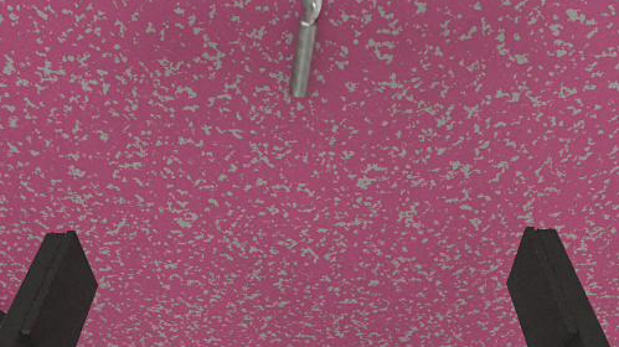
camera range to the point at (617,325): 354 mm
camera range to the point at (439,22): 228 mm
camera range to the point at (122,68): 246 mm
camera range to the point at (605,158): 270 mm
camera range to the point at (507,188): 284 mm
